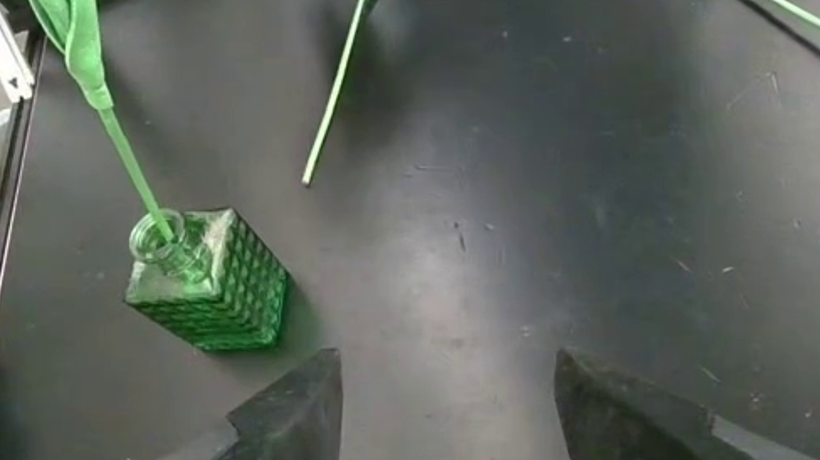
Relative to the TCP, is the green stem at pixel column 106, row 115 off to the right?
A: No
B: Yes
A

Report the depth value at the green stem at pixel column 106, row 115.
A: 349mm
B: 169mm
B

